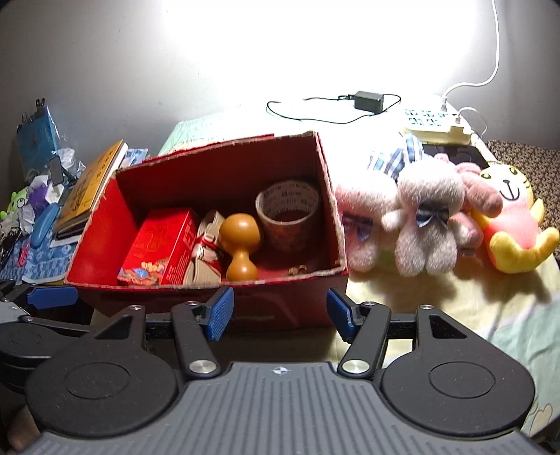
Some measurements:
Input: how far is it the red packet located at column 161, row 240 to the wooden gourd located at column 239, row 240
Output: 11.9 cm
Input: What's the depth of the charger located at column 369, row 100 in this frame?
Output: 54.0 cm
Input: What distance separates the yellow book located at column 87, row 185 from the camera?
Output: 50.5 cm
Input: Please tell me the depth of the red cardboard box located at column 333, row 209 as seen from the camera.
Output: 22.1 cm
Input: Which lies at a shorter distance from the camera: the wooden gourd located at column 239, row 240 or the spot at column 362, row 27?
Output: The wooden gourd located at column 239, row 240
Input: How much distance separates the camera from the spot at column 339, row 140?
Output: 50.3 cm
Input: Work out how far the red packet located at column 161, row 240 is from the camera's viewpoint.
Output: 33.9 cm
